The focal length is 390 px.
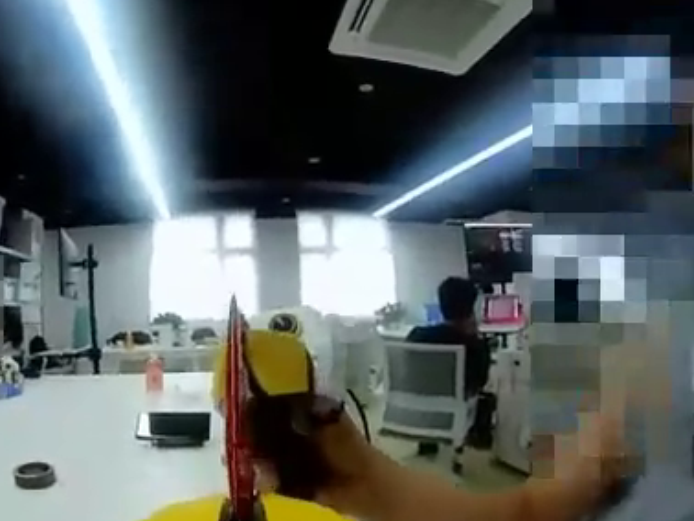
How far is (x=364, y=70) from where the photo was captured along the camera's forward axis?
101.83 inches

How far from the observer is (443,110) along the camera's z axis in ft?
10.435

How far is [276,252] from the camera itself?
17.868ft

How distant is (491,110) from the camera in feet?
10.284

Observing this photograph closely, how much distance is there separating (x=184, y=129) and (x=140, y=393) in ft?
8.477

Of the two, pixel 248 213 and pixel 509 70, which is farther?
pixel 248 213

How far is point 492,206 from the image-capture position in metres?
5.817

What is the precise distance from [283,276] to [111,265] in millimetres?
2459

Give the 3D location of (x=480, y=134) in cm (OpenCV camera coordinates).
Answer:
(138.1, -127.2, 361.3)

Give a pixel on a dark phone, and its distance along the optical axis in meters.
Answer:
(177, 424), 0.727 meters

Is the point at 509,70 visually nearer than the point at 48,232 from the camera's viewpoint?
Yes

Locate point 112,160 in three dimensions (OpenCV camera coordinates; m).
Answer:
(-2.240, -1.084, 3.262)

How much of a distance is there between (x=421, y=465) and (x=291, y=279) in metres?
3.509

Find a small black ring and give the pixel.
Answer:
[33,474]

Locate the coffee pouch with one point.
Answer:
(235,406)

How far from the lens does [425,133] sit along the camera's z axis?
3.612 m

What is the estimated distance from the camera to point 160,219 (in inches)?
196.62

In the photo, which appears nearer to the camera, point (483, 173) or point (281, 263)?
point (483, 173)

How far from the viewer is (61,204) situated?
3.846 m

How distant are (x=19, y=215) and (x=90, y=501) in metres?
4.534
